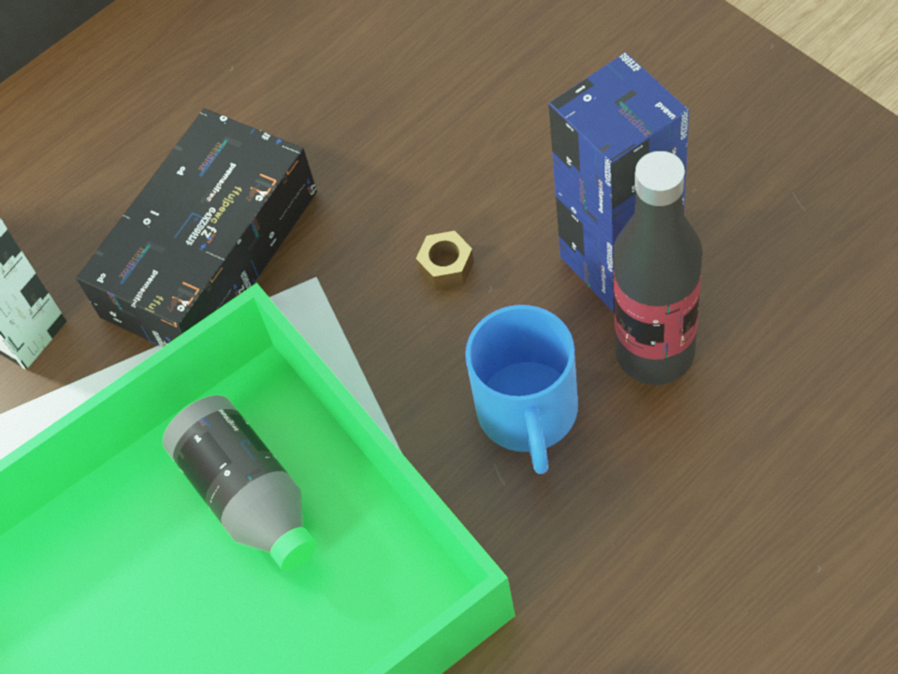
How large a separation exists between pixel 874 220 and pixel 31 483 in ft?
2.207

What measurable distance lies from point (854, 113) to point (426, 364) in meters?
0.411

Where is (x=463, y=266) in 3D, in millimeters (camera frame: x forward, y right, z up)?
(1173, 11, 55)

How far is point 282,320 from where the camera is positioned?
110.1cm

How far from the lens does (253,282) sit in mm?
1206

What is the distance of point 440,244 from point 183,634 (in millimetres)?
359

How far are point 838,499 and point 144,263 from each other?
0.545 m

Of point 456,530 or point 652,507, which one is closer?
point 456,530

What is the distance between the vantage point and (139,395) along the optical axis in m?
1.108

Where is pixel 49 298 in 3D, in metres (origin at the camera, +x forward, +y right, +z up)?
(1.176, -0.313, 0.030)

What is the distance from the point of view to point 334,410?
1117 mm

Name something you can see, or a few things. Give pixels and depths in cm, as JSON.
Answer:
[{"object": "box", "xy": [607, 159], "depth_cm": 99.5}]

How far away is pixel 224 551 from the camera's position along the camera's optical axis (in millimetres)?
1094

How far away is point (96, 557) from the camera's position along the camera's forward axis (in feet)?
3.616

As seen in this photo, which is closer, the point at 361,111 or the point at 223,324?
the point at 223,324

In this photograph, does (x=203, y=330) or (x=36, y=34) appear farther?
(x=36, y=34)

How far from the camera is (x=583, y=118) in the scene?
101.3 cm

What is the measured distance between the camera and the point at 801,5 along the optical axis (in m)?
2.100
